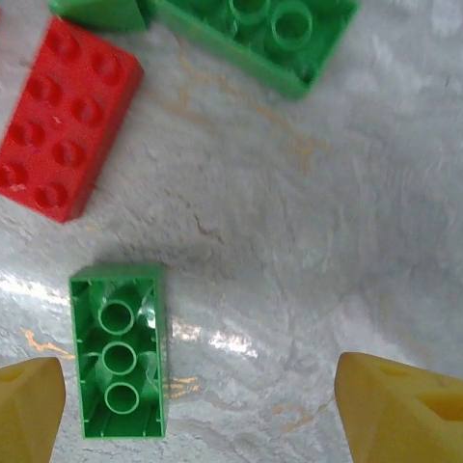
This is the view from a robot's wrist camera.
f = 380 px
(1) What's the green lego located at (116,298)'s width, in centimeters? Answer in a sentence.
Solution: A grasp on the green lego located at (116,298) requires a jaw opening of about 3 cm.
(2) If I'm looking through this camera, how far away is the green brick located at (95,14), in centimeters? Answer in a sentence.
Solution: The depth of the green brick located at (95,14) is 13 cm.
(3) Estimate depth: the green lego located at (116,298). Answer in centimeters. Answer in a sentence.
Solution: The distance from the camera to the green lego located at (116,298) is 14 cm.
